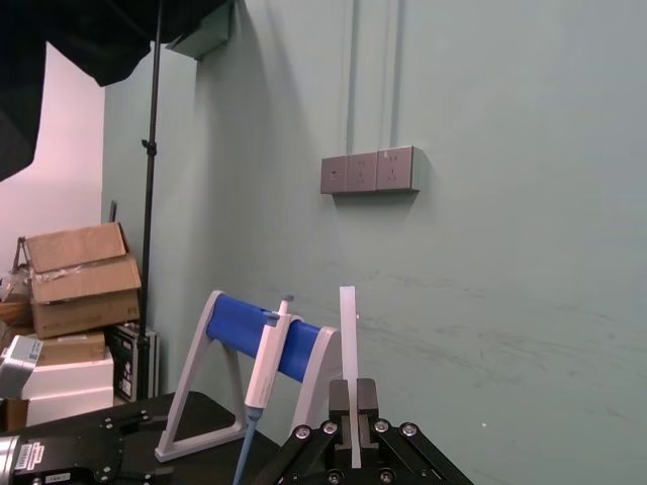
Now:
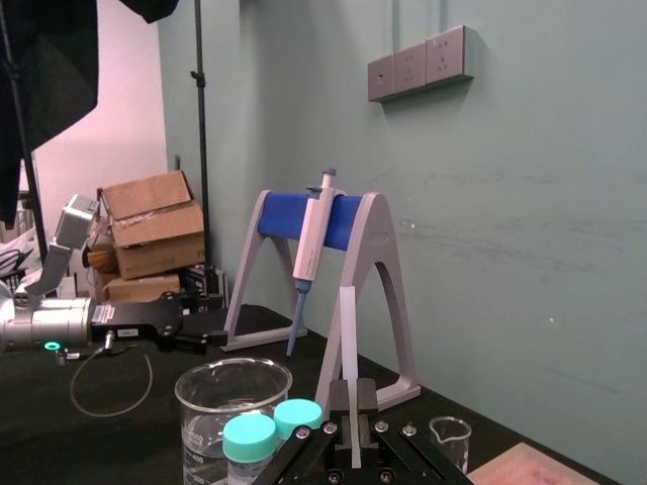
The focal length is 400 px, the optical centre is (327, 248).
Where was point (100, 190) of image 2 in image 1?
[22, 239]
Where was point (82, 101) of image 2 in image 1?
[16, 156]
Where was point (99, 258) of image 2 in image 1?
[10, 310]
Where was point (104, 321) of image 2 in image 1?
[31, 468]
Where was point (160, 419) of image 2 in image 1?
out of view
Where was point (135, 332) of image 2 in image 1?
[67, 477]
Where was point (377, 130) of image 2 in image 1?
[327, 220]
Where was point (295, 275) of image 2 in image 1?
[248, 402]
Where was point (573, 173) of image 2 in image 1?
[504, 293]
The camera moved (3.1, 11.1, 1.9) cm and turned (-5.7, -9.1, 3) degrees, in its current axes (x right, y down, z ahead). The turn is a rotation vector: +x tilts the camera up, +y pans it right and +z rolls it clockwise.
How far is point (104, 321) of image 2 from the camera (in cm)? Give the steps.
Match in image 1: (31, 468)
Lens distortion: small
With the camera's turn undone = (31, 468) rotated by (5.7, 9.1, -3) degrees = (139, 413)
Parallax in y = 413 − 321 = 92 px
Pixels from centre = 413 − 248 = 165 px
Depth = (focal length × move down − pixels from centre × move ahead) ÷ parallax = (400 × 11.1 − 165 × 1.9) ÷ 92 = (4440 − 313.5) ÷ 92 = 4126.5 ÷ 92 = 44.9 cm
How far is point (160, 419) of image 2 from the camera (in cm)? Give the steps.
Match in image 1: out of view, so can't triangulate
Depth ≈ 47.2 cm
